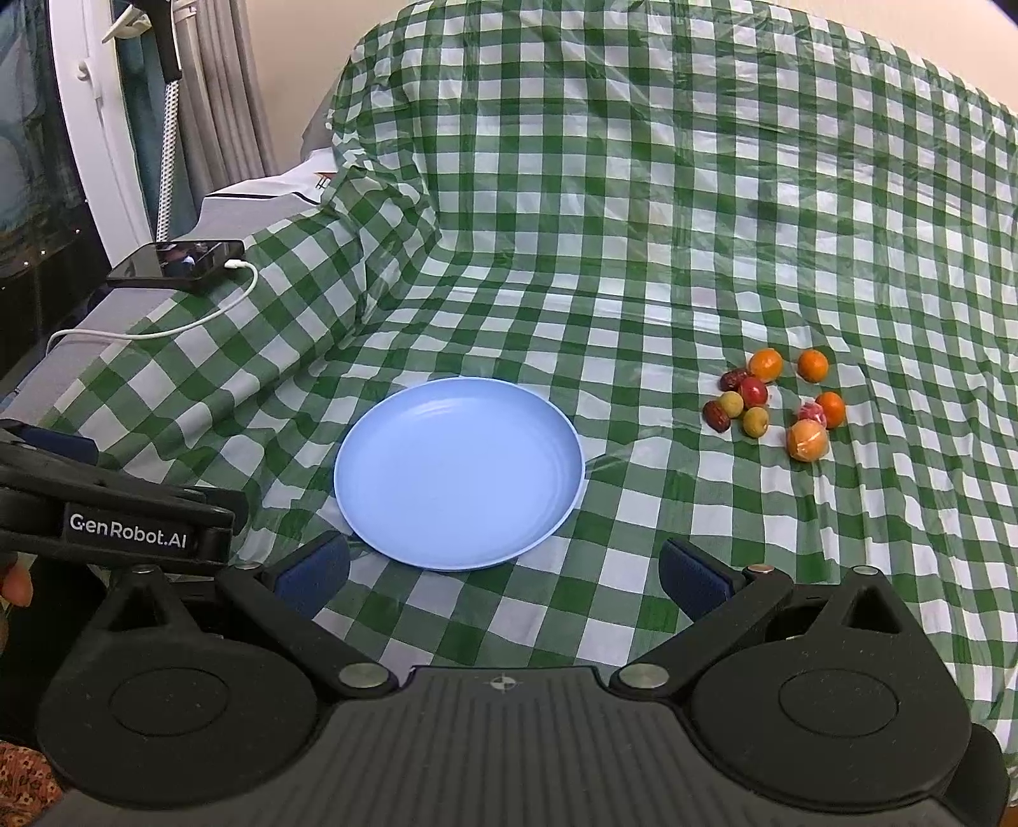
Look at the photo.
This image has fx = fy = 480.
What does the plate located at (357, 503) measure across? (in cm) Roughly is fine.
20 cm
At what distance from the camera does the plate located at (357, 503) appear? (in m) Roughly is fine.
0.35 m
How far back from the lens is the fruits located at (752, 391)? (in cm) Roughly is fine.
42 cm
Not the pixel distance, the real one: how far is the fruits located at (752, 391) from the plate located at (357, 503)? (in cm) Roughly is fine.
37 cm
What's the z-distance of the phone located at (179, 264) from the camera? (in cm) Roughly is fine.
35 cm
